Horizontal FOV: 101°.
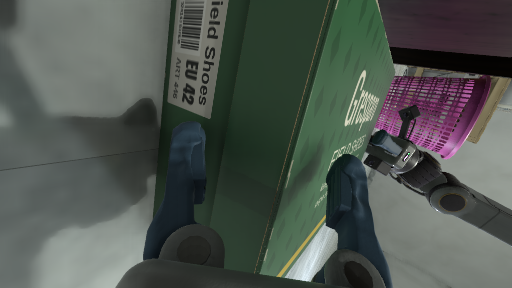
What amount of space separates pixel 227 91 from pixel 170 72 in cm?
5.5

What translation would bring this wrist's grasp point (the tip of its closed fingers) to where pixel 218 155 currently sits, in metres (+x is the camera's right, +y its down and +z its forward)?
(-0.031, 0.002, 0.006)

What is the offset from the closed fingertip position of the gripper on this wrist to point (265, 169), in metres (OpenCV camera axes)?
(-0.003, 0.008, -0.017)

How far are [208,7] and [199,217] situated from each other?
0.433 feet

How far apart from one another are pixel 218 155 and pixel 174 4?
10.1cm

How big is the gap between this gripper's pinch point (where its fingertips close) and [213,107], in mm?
43

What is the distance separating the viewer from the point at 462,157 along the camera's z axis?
2.93m

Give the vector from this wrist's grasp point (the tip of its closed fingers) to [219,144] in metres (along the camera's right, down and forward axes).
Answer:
(-0.030, -0.005, 0.005)

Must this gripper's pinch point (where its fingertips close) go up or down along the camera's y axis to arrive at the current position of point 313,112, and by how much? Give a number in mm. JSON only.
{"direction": "up", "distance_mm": 20}

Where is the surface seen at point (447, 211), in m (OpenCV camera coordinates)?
(0.362, 0.128, 0.399)

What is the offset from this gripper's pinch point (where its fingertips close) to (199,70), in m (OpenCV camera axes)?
(-0.042, -0.050, 0.007)

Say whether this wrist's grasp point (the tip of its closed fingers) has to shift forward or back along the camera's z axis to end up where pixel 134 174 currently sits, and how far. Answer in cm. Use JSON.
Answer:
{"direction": "forward", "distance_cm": 3.6}

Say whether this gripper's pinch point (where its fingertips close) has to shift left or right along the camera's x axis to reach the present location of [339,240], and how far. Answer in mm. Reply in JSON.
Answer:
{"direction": "right", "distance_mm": 27}

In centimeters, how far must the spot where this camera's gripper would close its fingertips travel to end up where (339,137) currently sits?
6.8

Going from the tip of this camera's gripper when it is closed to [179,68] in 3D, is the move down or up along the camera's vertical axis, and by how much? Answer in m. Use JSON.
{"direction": "up", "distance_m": 0.055}

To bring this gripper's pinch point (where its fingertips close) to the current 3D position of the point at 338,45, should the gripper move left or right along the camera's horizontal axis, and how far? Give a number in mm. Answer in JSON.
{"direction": "right", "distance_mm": 29}

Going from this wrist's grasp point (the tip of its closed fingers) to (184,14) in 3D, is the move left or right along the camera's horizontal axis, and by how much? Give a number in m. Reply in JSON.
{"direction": "left", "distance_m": 0.052}

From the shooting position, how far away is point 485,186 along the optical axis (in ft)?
9.29

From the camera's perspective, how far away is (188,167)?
88 mm

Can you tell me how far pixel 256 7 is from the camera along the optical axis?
98mm
